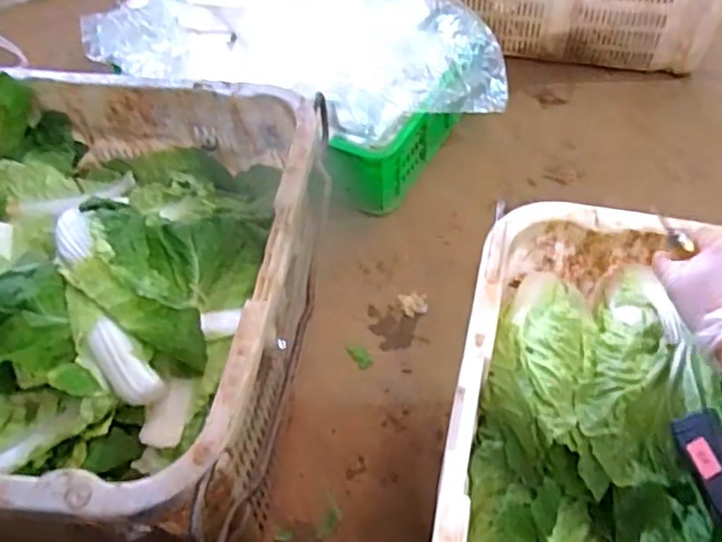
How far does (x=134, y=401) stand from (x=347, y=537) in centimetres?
34.4

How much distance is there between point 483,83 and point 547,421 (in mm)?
728

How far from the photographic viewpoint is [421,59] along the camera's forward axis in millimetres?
1057

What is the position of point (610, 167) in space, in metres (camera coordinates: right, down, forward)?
(0.440, -0.182, 1.082)

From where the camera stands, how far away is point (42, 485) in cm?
49.0

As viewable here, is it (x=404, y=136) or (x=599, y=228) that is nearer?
(x=599, y=228)

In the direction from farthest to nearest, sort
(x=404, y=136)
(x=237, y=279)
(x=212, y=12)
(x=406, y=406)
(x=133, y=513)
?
(x=212, y=12) → (x=404, y=136) → (x=406, y=406) → (x=237, y=279) → (x=133, y=513)

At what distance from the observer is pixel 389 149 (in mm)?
999

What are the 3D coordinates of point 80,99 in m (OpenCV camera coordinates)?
(-0.330, -0.205, 0.773)

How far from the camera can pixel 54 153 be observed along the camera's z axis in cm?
81.2

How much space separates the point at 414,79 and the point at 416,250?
288 millimetres

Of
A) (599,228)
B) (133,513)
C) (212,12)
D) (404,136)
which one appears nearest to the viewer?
(133,513)

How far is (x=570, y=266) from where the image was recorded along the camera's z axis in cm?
63.9

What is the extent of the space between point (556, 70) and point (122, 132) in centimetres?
87.0

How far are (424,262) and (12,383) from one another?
590mm

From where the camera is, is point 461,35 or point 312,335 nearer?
point 312,335

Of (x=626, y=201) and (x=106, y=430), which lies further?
(x=626, y=201)

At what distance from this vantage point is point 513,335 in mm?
552

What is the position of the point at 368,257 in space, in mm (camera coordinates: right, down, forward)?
(16, -24, 1030)

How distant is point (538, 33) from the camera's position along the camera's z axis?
1.216 metres

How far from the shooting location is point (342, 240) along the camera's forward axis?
3.422ft

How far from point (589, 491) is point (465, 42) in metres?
0.796

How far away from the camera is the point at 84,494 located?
1.578ft
